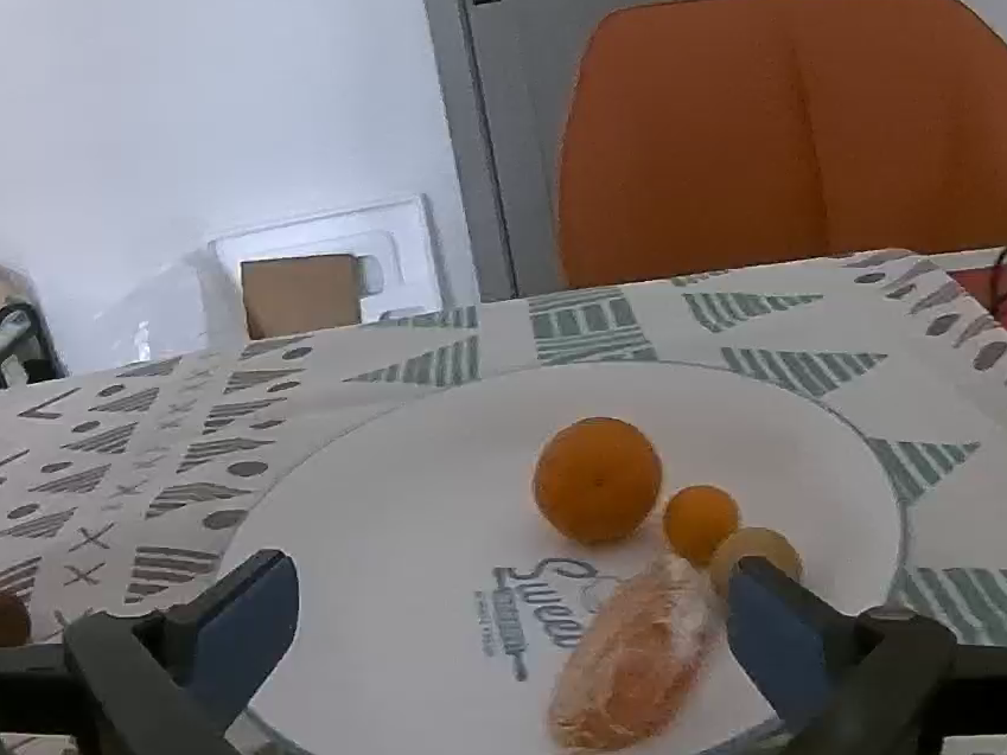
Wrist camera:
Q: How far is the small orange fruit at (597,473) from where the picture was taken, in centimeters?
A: roughly 28.9cm
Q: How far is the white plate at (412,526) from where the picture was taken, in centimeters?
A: roughly 31.4cm
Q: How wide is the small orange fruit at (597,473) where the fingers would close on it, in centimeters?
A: roughly 4.3cm
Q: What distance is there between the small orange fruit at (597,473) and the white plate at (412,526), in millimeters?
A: roughly 72mm
